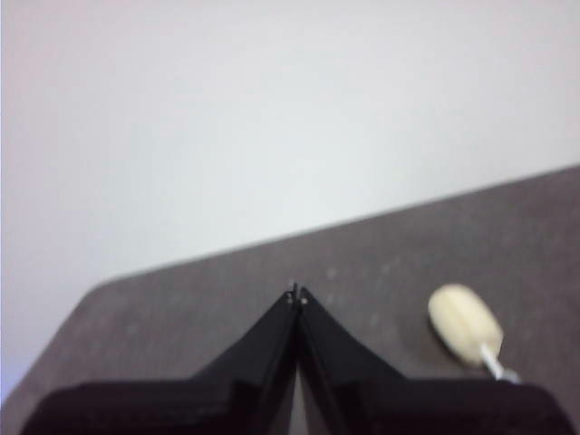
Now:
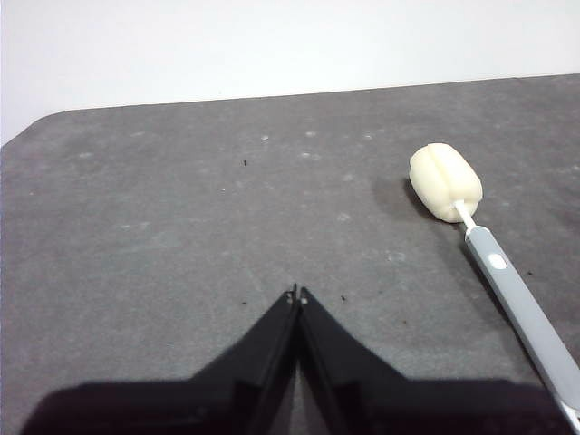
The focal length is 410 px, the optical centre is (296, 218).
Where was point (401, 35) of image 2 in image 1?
[398, 167]
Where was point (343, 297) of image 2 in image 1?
out of view
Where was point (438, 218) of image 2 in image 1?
[465, 365]
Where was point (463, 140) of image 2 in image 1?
[475, 262]
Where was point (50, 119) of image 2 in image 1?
[97, 292]
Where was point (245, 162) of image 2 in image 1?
hidden
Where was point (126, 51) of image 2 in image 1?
[160, 221]
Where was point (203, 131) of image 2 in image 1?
[234, 286]
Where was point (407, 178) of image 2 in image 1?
[429, 319]
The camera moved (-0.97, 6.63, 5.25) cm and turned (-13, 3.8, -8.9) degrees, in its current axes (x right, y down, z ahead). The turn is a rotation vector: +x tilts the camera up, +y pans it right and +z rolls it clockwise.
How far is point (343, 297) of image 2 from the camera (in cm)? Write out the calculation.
Same point in image 1: out of view, so can't triangulate
Depth: about 30.3 cm
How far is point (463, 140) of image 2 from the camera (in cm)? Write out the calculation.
Same point in image 1: (475, 262)
Lens distortion: small
Corrected for the turn = (475, 262) rotated by (13, -3.8, 8.9) degrees = (441, 193)
Disparity in y = 193 - 140 = 53 px
Pixels from centre = 193 - 218 = -25 px
Depth = (focal length * move down - pixels from centre * move ahead) / disparity = (410 * 6.63 - (-25) * 5.25) / 53 = (2718.3 - (-131.25)) / 53 = 2849.55 / 53 = 53.8 cm
